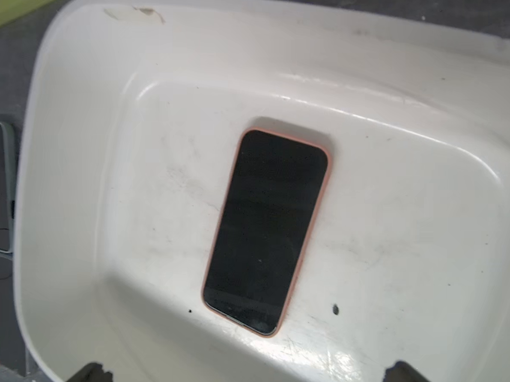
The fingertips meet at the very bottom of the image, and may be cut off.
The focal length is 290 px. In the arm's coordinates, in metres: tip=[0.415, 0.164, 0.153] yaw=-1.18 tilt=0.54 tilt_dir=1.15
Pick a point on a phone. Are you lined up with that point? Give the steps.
Phone: pixel (279, 177)
Where the gripper would land: (316, 268)
Error right in the picture: about -0.028 m
Error up in the picture: about 0.066 m
Picture right, in the arm's axes = (cos(yaw), sin(yaw)) = (cos(-1.18), sin(-1.18)) = (0.381, -0.925)
Picture up, in the arm's axes = (-sin(yaw), cos(yaw)) = (0.925, 0.381)
Move = error right * picture right + error up * picture up = -0.028 * (0.381, -0.925) + 0.066 * (0.925, 0.381) = (0.050, 0.051) m
Goal = tip + move = (0.415, 0.164) + (0.050, 0.051) = (0.465, 0.215) m
Distance to move = sqrt(0.050^2 + 0.051^2) = 0.071 m
Lined up (within 0.02 m)? 0.071 >= 0.02, so no
